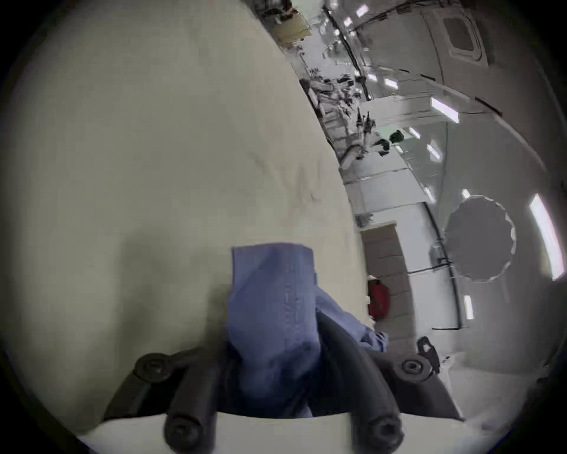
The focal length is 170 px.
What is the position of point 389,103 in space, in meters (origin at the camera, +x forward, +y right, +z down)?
(3.720, 3.413, -4.023)

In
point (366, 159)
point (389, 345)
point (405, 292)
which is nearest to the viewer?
point (389, 345)

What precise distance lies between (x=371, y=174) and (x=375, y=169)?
0.20 m

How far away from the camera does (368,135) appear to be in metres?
1.96

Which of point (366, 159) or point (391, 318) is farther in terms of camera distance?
point (366, 159)

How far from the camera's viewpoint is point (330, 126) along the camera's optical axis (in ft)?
12.39

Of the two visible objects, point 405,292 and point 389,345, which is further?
point 405,292

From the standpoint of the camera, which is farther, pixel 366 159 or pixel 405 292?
pixel 366 159

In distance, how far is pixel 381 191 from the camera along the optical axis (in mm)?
2911

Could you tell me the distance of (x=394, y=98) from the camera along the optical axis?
355.6 cm

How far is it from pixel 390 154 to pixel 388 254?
3.32 m

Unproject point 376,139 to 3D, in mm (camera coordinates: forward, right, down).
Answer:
(2133, 1451, -1376)

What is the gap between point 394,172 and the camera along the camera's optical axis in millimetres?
2975

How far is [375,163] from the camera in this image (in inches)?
133.33

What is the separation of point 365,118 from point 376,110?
3480 millimetres

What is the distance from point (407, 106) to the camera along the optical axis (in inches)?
140.66

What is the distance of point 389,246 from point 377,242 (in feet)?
0.39

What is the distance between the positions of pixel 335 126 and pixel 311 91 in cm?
125.7

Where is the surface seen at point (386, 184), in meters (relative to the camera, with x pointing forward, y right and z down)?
(2.928, 2.071, -0.867)

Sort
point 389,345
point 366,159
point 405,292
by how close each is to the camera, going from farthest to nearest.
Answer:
point 366,159, point 405,292, point 389,345

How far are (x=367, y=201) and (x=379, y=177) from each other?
0.73 m

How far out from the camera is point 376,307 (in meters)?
0.93

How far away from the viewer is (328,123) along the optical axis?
3754 mm
